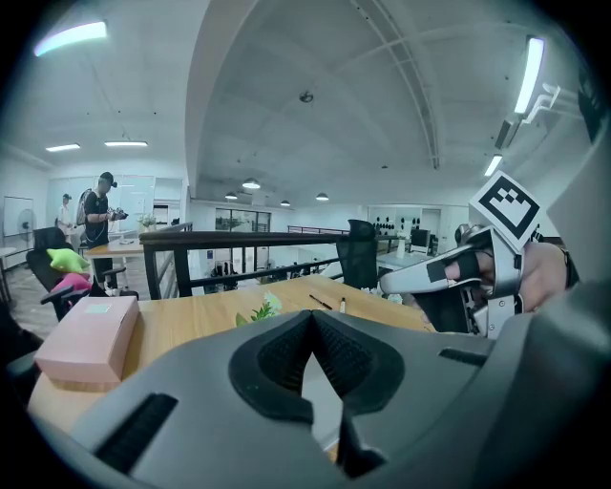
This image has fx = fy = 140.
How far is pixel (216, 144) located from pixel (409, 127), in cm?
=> about 526.3 centimetres
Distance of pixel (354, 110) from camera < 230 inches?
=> yes
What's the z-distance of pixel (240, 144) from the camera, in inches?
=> about 144.4 inches
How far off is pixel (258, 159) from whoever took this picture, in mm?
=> about 4702 millimetres
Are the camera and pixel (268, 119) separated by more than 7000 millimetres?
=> no
